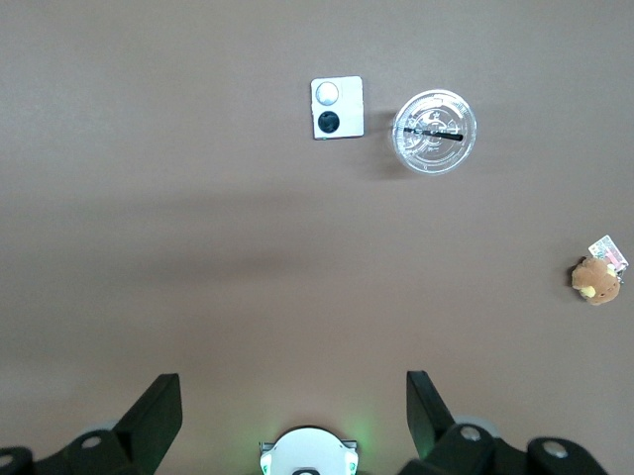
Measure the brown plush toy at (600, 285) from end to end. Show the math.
Physical size ≈ 7.5 cm
Edges: (579, 264), (613, 298)
Size in pixels = √((613 − 579)² + (298 − 264)²) = 48 px
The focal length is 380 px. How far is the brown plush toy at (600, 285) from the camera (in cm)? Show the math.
Distance from the camera = focal length × physical size / size in pixels = 380 × 7.5 / 48 = 59.4 cm
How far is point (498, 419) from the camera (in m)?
0.71
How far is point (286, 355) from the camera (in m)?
0.68
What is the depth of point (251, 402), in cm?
70.8
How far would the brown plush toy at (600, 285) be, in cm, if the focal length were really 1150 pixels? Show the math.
Distance from the camera = focal length × physical size / size in pixels = 1150 × 7.5 / 48 = 179.7 cm
